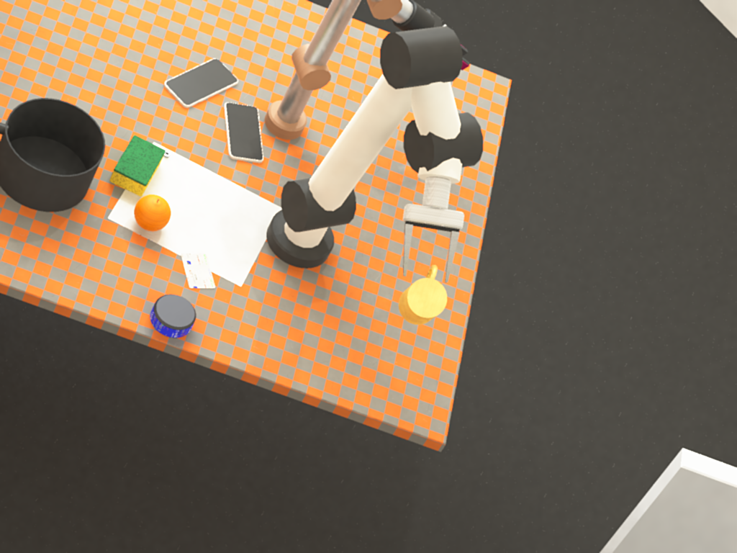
| depth reading for the surface at 321,208 (meters) | 4.66 |
| the phone seen at 201,83 camera range (meters) | 4.99 |
| the surface at 244,119 distance to camera (meters) | 4.97 |
| range to the mug seen at 423,299 (meters) | 4.37 |
| the pot seen at 49,154 depth (from camera) (meters) | 4.72 |
| the sponge seen at 137,165 depth value (meters) | 4.74 |
| range delta the surface at 641,267 minus the surface at 322,237 (meters) | 1.58 |
